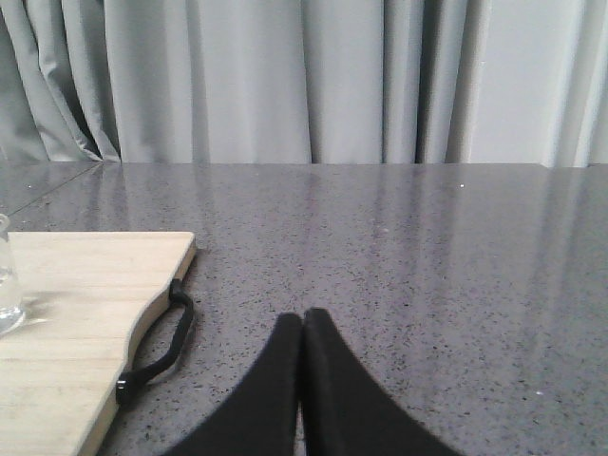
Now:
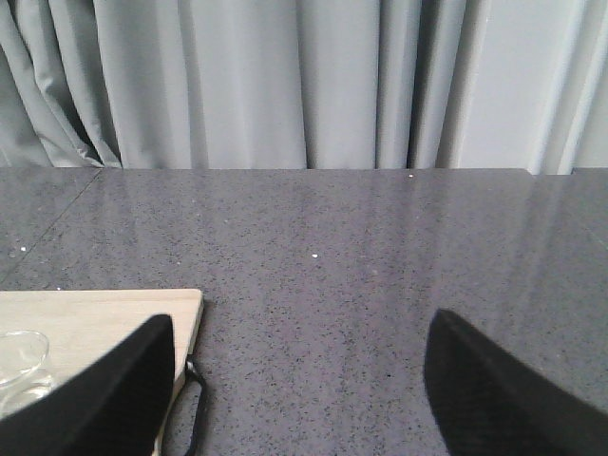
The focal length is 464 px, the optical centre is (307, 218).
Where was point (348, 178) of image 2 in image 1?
[354, 169]
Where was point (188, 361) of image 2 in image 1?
[174, 285]
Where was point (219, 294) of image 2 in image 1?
[214, 245]
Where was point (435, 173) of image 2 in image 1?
[445, 166]
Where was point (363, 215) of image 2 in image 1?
[371, 192]
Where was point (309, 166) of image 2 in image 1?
[314, 162]
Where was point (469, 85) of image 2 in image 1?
[476, 74]
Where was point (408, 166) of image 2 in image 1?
[416, 162]
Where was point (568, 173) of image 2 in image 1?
[584, 166]
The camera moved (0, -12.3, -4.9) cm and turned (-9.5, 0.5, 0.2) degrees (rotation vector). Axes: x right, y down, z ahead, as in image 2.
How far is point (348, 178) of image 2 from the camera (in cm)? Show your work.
In image 1: (354, 169)
Lens distortion: small
With the camera's turn undone = (354, 169) rotated by (9.5, -0.5, -0.2) degrees = (351, 89)
Parallax in y = 89 - 178 = -89 px
Pixels from centre = 89 - 218 = -129 px
Depth = (focal length * move down - pixels from centre * move ahead) / parallax = (464 * (-12.3) - (-129) * (-4.9)) / (-89) = (-5707.2 - 632.1) / (-89) = -6339.3 / (-89) = 71.2 cm
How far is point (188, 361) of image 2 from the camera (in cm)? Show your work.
In image 1: (174, 285)
Lens distortion: small
With the camera's turn undone = (174, 285) rotated by (9.5, -0.5, -0.2) degrees = (171, 208)
Parallax in y = 208 - 361 = -153 px
Pixels from centre = 208 - 218 = -10 px
Depth = (focal length * move down - pixels from centre * move ahead) / parallax = (464 * (-12.3) - (-10) * (-4.9)) / (-153) = (-5707.2 - 49) / (-153) = -5756.2 / (-153) = 37.6 cm
